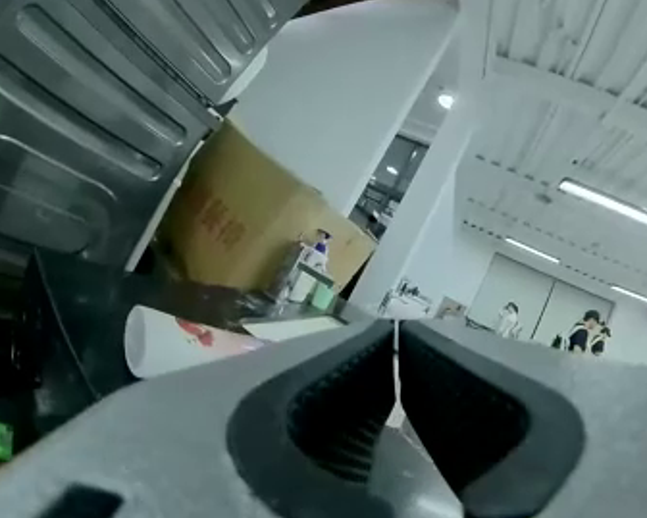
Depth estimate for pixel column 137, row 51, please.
Around 0.424 m.

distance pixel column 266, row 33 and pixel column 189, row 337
Around 0.691 m.

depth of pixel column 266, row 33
Around 0.589 m.

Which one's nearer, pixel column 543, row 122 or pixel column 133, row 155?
Pixel column 133, row 155.

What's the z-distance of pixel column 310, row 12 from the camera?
Around 1.477 m.

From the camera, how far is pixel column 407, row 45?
Around 1.339 m.

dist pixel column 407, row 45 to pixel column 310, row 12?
Around 0.713 m.

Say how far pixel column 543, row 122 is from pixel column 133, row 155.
Around 3.058 m.

